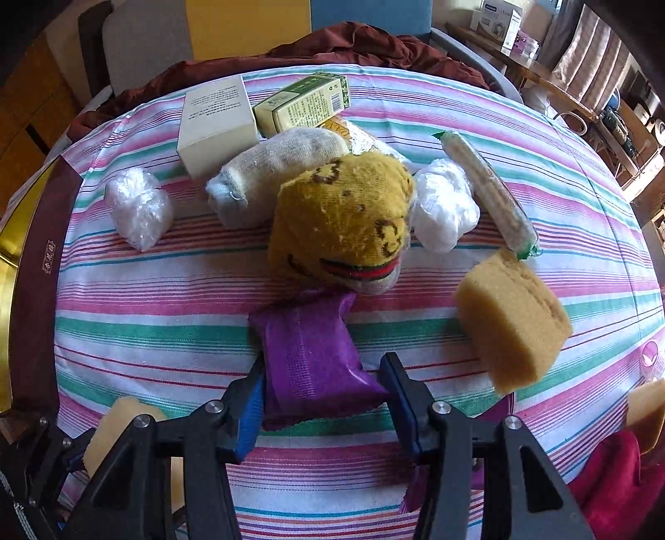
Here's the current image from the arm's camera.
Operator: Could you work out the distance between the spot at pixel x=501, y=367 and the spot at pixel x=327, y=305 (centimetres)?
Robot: 8.7 centimetres.
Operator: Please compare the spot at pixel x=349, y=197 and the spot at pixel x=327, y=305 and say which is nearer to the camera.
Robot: The spot at pixel x=349, y=197.
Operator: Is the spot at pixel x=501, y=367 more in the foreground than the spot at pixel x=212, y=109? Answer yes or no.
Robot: Yes.
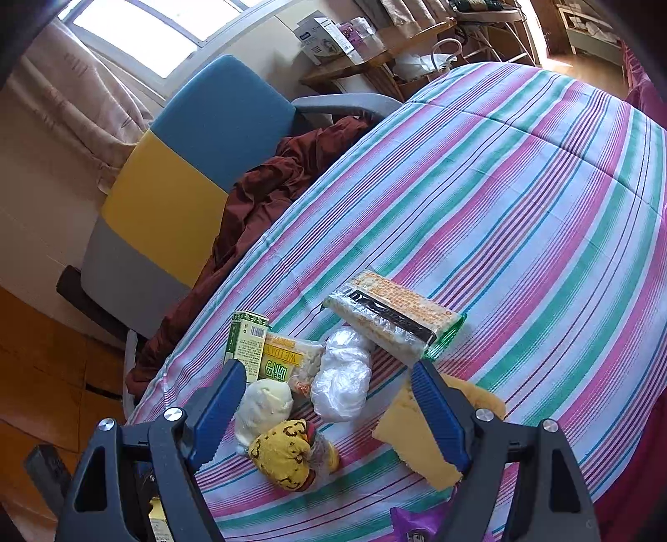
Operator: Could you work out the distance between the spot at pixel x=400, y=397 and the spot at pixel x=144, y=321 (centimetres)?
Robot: 112.5 centimetres.
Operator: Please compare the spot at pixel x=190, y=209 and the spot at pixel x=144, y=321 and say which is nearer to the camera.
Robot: The spot at pixel x=190, y=209.
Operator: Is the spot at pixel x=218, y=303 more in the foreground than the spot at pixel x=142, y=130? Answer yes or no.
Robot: Yes.
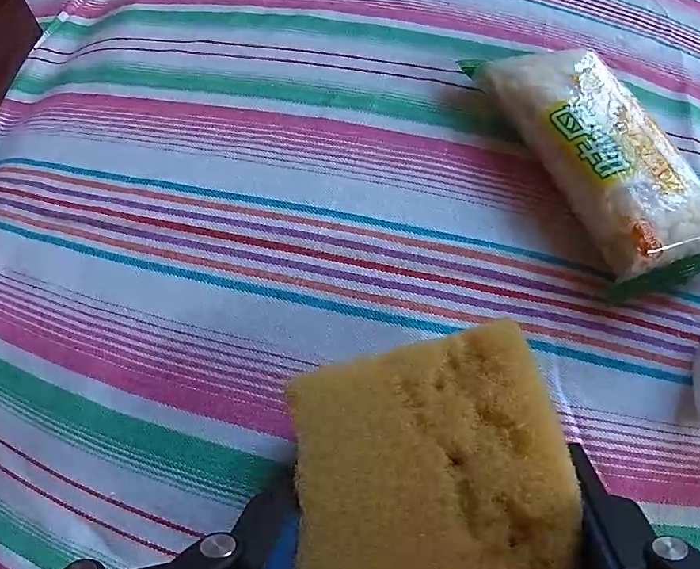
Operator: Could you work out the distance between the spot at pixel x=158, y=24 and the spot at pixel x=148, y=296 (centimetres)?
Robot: 15.2 centimetres.
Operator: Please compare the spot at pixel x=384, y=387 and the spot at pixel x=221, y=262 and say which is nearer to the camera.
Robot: The spot at pixel x=384, y=387.
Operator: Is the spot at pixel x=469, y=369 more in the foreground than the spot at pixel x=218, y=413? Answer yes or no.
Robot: Yes.
